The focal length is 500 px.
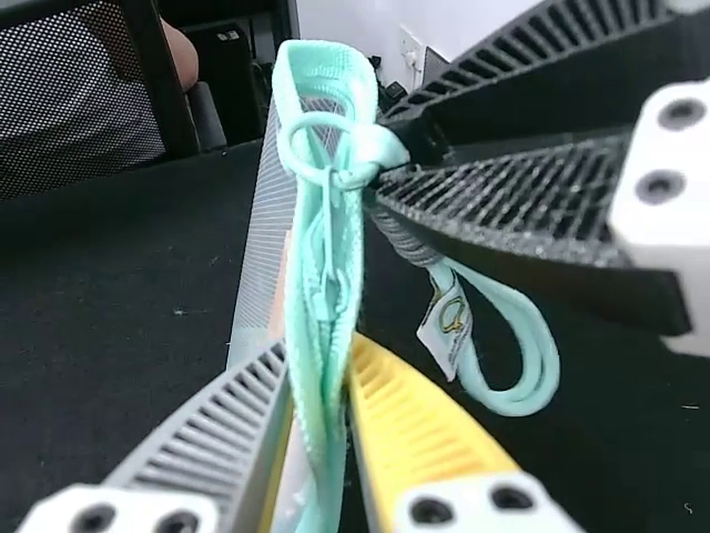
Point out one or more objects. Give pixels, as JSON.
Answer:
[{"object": "mint pouch", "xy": [316, 100]}]

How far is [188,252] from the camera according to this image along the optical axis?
0.432 m

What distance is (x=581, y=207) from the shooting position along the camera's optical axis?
0.279 feet

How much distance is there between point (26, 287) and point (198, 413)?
42.0cm

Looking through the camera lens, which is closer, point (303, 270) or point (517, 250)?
point (517, 250)

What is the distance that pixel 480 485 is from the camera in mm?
78

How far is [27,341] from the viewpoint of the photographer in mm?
392

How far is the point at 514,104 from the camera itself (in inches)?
4.66

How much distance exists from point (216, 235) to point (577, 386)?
0.306 m

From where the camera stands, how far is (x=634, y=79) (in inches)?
3.99

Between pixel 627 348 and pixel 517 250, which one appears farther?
pixel 627 348

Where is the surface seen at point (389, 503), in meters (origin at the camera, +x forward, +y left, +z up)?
(0.083, -0.006, -0.040)

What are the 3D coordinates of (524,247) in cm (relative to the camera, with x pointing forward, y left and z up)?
(8.7, -2.9, 0.3)

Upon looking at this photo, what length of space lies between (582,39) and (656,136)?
0.127 feet

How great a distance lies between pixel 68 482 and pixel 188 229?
0.223 meters

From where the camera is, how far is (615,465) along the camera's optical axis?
0.260 meters

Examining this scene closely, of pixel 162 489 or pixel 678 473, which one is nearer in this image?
pixel 162 489

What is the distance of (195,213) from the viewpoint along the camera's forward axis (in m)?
0.466
